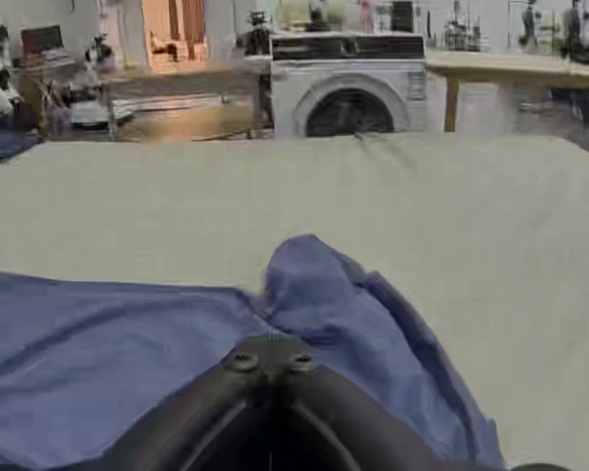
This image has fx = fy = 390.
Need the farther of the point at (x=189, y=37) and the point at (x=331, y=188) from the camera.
The point at (x=189, y=37)
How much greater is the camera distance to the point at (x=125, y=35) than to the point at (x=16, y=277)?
Approx. 5.19 m
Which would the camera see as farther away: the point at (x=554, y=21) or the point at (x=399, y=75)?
The point at (x=554, y=21)
